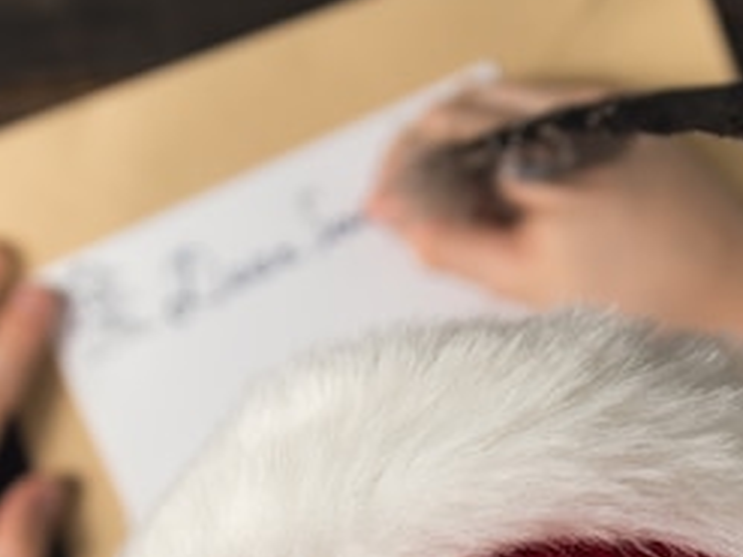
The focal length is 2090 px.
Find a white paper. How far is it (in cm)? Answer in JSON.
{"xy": [239, 293], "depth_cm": 61.3}
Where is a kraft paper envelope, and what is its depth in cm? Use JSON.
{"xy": [311, 91], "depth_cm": 61.8}
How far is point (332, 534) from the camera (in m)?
0.394
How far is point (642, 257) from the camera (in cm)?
61.5
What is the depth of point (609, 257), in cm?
61.5
